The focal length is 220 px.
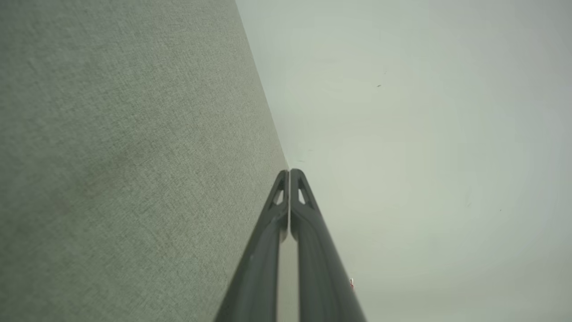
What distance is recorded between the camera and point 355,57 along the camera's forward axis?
499mm

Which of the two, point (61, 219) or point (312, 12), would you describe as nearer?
point (61, 219)

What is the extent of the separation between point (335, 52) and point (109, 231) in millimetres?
535

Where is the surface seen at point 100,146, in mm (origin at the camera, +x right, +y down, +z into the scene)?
(-113, -14, 128)

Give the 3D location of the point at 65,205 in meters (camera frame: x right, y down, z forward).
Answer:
(-0.120, 0.019, 0.112)

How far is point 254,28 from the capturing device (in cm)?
51.0

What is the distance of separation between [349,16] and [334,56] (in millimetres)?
86

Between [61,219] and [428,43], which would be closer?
[61,219]

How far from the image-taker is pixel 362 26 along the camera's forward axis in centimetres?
47.4

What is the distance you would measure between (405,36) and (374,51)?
0.070 meters

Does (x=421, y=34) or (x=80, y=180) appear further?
(x=421, y=34)

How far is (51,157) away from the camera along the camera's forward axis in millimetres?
106

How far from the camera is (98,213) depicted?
0.417 ft

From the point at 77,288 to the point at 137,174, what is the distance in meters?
0.073

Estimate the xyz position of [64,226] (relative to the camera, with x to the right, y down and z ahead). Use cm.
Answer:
(-12.1, 3.1, 11.1)

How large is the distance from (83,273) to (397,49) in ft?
1.994

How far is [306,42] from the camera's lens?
0.503 metres

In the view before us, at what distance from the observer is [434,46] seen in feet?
1.499

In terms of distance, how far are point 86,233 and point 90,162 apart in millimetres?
42

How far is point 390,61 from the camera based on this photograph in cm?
48.6

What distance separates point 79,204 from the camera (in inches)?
4.63
